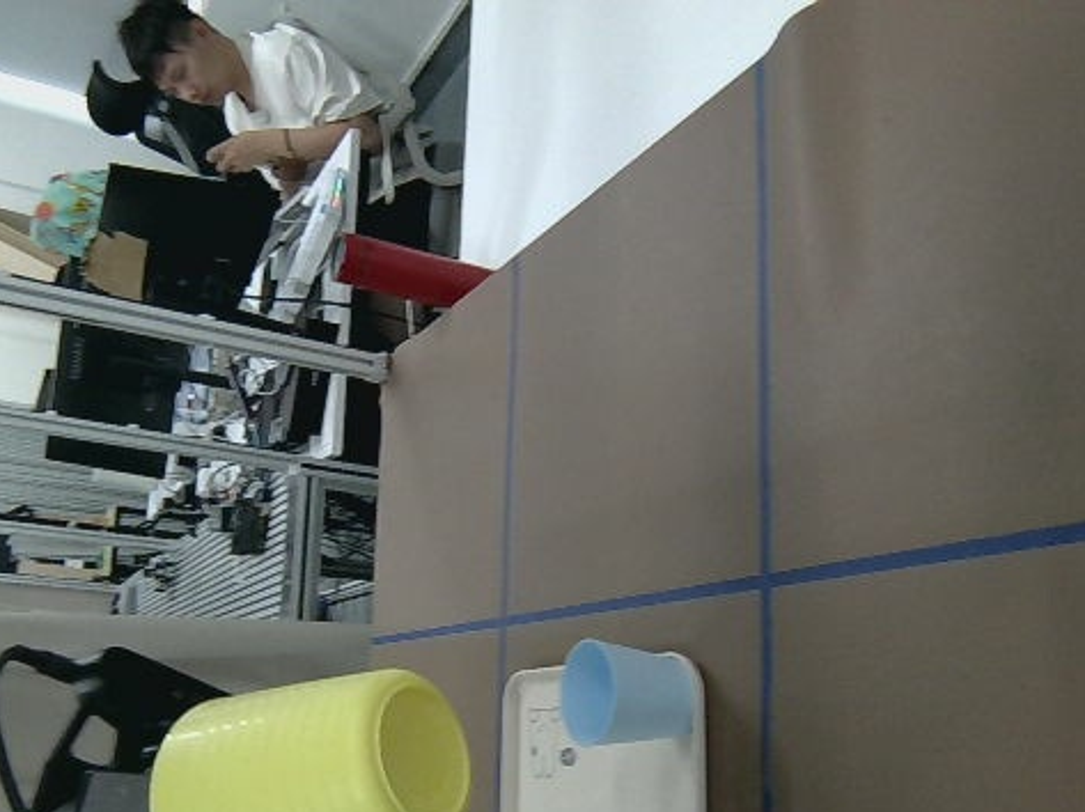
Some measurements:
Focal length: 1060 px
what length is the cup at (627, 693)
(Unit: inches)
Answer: 3.9 in
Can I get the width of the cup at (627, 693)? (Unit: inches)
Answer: 2.6 in
